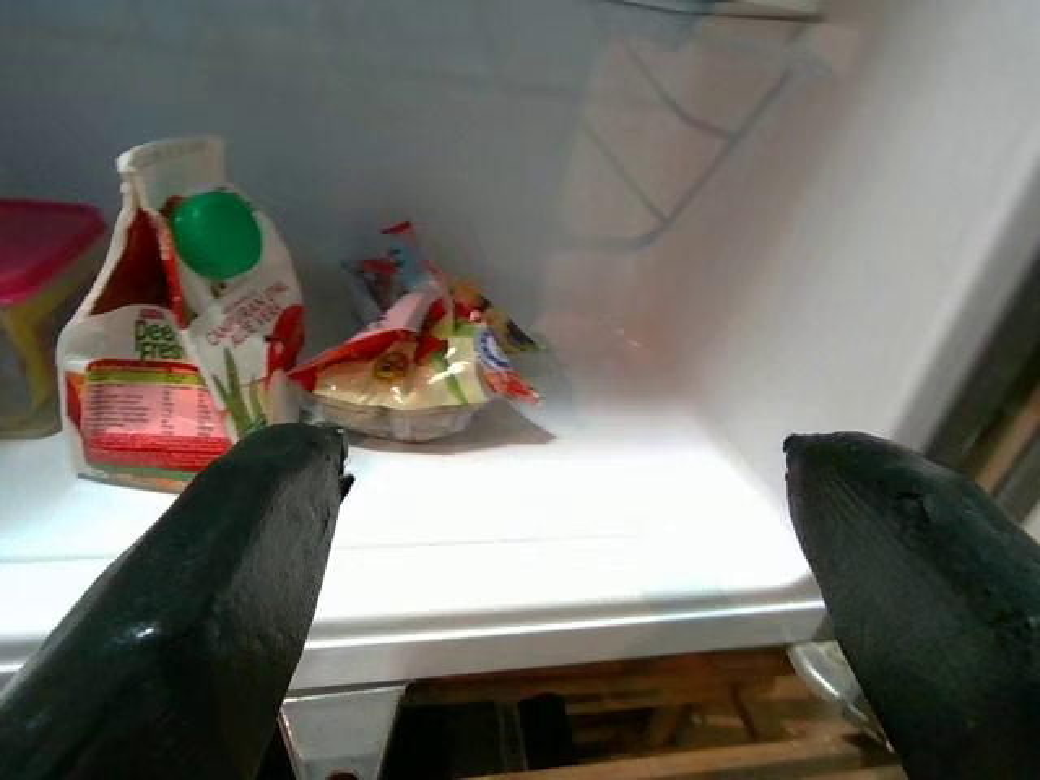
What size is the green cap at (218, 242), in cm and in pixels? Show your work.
Actual size ≈ 2.9 cm
Opposite edges: (206, 191), (228, 278)
Apparent size = √((228 − 206)² + (278 − 191)²) = 90 px
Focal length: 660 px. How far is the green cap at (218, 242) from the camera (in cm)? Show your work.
Depth = focal length × actual size / apparent size = 660 × 2.9 / 90 = 21.3 cm
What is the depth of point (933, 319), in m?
0.19
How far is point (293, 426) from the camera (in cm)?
9.0
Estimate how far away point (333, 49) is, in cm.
29.4
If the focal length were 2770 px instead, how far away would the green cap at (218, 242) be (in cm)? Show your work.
Depth = focal length × actual size / apparent size = 2770 × 2.9 / 90 = 89.3 cm
